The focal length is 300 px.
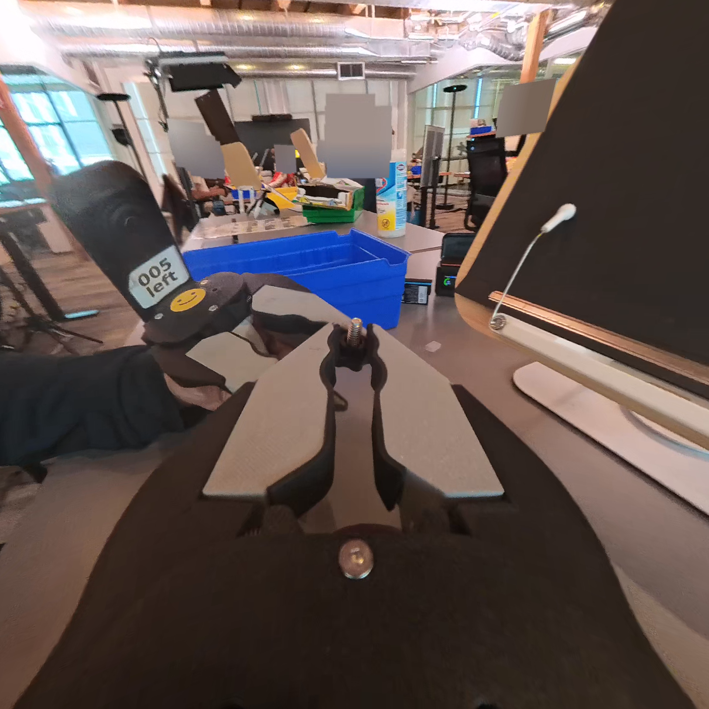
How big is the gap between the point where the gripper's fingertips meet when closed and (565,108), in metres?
0.25

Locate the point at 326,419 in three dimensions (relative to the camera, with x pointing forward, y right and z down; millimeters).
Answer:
(81, -8, 18)

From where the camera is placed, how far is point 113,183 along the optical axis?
0.15 m

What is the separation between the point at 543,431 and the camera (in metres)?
0.25

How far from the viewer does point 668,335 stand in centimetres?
16.0

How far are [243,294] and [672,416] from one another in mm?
249

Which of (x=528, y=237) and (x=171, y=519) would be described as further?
(x=528, y=237)

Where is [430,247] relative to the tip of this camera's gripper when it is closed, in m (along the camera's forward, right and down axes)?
(0.603, 0.192, -0.257)

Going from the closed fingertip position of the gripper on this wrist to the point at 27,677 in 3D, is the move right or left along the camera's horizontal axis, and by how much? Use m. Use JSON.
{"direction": "left", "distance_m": 0.159}

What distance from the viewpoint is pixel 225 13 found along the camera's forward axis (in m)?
4.53

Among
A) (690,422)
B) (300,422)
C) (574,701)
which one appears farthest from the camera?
(690,422)

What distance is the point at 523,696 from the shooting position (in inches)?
1.46

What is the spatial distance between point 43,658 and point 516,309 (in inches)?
13.63

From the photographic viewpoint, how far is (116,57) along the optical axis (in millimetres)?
4723

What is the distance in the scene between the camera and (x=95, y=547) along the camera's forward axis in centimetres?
19.6

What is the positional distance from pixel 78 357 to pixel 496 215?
0.41 metres

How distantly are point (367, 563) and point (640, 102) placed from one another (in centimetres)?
30.1

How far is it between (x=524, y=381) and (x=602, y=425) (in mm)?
71

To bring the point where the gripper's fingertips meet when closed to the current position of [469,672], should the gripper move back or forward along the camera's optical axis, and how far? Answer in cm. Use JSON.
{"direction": "back", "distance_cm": 11.4}

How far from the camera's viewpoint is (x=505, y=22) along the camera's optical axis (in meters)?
4.87

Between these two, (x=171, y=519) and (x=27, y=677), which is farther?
(x=27, y=677)

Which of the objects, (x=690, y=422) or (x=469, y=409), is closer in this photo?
(x=469, y=409)

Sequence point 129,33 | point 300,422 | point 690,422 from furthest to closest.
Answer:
point 129,33, point 690,422, point 300,422

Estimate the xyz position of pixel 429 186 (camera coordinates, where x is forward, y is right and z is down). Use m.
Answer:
(1.887, 0.477, -1.065)

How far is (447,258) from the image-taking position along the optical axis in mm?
498

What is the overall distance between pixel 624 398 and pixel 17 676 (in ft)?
1.12

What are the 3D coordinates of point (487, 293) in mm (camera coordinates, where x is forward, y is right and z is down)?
(251, 112, -51)
